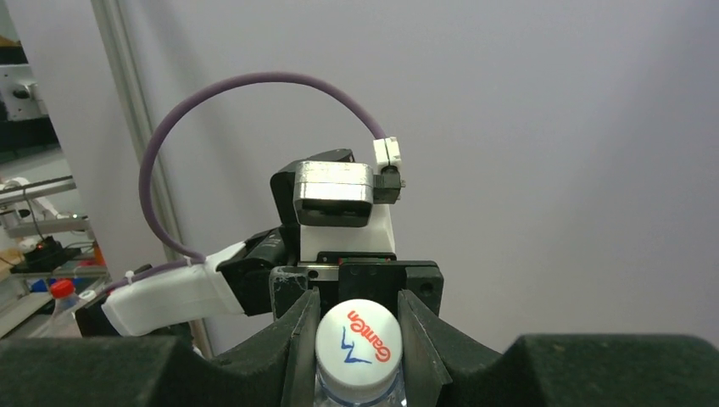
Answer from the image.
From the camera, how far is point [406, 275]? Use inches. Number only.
8.5

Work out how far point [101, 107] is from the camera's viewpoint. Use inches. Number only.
27.6

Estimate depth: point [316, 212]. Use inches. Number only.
8.0

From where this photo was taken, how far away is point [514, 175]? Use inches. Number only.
24.5

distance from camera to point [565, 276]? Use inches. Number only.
26.8

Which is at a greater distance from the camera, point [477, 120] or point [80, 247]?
point [80, 247]

